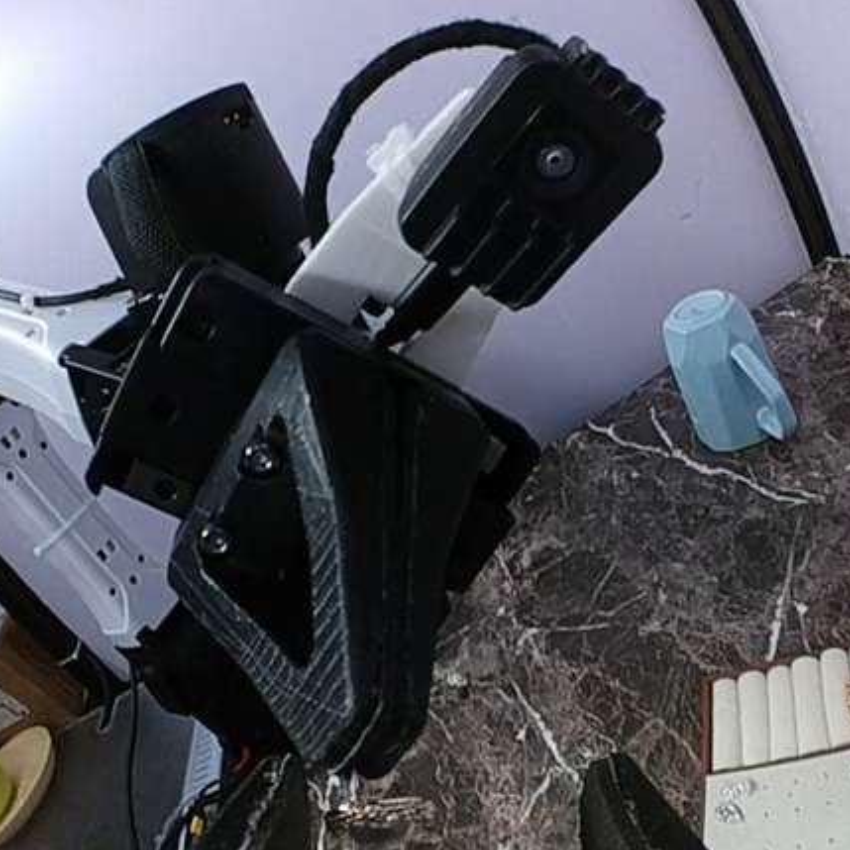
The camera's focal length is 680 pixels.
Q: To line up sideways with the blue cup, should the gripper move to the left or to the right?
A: right
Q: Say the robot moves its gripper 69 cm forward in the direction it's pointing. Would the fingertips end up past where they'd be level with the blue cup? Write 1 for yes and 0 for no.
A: 1
